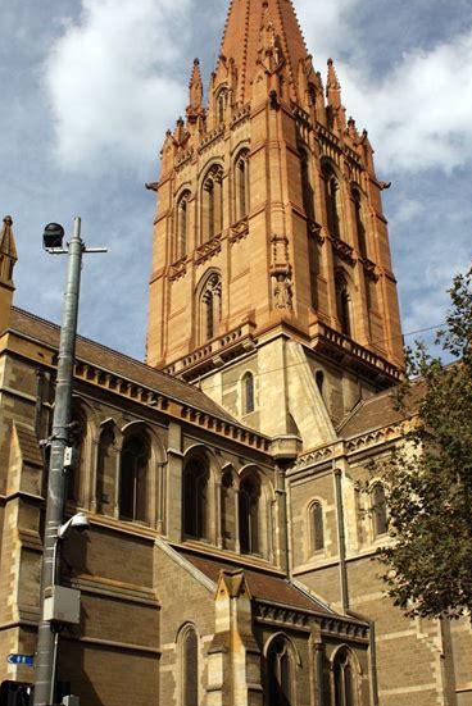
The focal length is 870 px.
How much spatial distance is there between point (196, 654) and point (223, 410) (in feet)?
47.1

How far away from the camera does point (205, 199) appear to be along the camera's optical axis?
46.4m

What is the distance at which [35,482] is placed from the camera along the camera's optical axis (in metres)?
24.3

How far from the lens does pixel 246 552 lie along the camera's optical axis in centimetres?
3176

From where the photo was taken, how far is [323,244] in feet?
140

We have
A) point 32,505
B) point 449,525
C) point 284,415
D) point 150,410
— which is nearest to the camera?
point 449,525

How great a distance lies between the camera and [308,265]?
4041 centimetres

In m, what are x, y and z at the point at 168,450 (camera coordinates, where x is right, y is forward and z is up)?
(-2.30, 29.88, -3.32)

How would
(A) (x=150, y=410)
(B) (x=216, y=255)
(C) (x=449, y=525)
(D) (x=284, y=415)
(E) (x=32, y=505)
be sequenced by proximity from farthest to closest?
1. (B) (x=216, y=255)
2. (D) (x=284, y=415)
3. (A) (x=150, y=410)
4. (E) (x=32, y=505)
5. (C) (x=449, y=525)

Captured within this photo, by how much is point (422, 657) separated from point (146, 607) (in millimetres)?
8516

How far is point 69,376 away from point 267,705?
15.2m

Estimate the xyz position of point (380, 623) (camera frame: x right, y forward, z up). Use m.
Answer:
(4.68, 28.46, -8.76)

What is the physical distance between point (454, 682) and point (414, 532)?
8.87 m

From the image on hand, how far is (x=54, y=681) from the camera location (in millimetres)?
11126

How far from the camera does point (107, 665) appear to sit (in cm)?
2424

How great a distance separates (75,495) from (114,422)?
3.07 m

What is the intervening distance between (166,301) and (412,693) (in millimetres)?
24113

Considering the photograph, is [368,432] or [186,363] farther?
[186,363]

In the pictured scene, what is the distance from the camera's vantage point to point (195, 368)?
40.1m

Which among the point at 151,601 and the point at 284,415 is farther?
the point at 284,415

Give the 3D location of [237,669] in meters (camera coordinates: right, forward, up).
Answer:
(0.05, 22.74, -8.17)

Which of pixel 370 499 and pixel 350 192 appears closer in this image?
pixel 370 499

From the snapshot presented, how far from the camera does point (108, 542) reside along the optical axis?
26.3 metres
